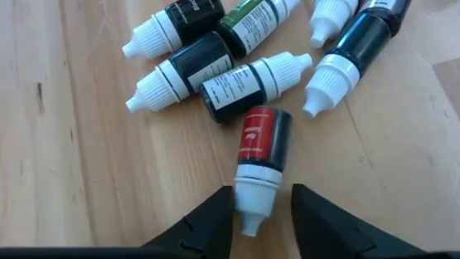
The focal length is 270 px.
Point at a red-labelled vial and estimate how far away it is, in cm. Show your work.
Pixel: (263, 152)
Endpoints: (247, 236), (271, 107)
Apparent span = √((271 - 247)² + (236 - 107)²) = 131 px
True span ≈ 4.9 cm
Depth = focal length × true span / apparent span = 270 × 4.9 / 131 = 10.1 cm
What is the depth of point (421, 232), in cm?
10.5
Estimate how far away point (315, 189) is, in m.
0.112
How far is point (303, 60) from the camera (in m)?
0.111
